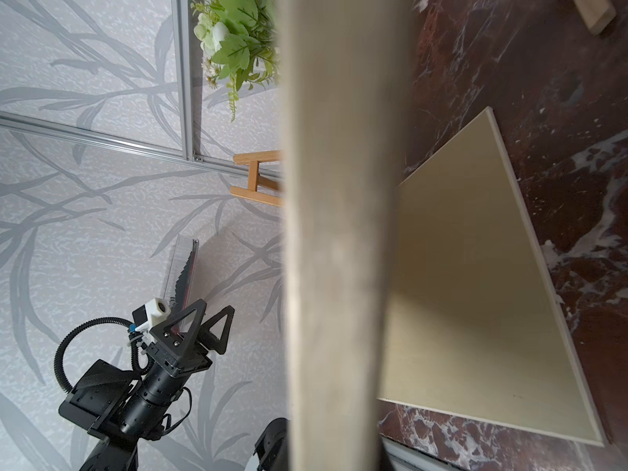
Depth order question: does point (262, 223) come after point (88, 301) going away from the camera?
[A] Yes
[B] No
[A]

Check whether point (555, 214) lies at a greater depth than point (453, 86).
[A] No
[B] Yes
[A]

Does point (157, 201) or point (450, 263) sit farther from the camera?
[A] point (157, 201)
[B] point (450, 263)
[A]

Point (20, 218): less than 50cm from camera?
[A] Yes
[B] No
[B]

